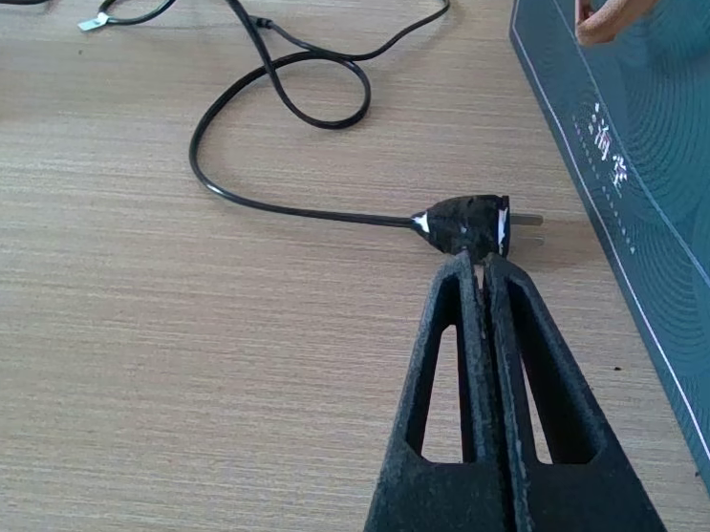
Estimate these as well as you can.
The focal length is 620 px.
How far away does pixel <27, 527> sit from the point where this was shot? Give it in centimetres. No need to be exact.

It's 22 centimetres away.

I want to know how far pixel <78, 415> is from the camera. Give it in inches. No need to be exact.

Estimated at 10 inches.

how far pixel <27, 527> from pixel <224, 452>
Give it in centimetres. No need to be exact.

About 7 centimetres.

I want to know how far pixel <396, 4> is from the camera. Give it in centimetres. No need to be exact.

It's roughly 41 centimetres from the lens.

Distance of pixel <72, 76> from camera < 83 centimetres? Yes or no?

yes

